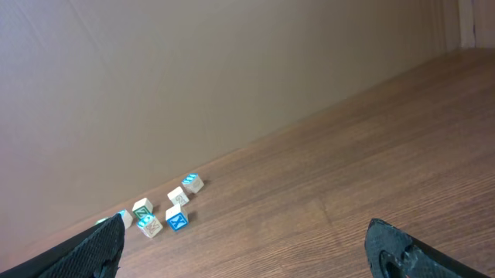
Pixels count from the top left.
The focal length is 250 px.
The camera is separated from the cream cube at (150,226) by 466 mm.
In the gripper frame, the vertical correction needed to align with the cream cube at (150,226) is 273 mm down.
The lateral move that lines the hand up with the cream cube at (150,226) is 179 mm left.
